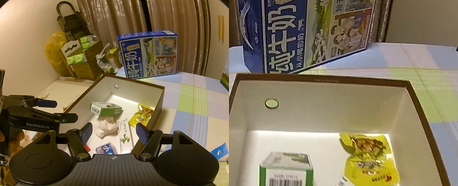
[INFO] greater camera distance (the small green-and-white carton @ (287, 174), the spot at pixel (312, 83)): The spot at pixel (312, 83).
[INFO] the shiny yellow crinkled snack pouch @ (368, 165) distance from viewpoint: 37.6 centimetres.
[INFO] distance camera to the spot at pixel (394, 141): 41.6 centimetres.
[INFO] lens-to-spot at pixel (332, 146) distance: 40.5 centimetres.
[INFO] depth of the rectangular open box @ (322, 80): 35.4 centimetres.
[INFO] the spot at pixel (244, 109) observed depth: 37.0 centimetres.
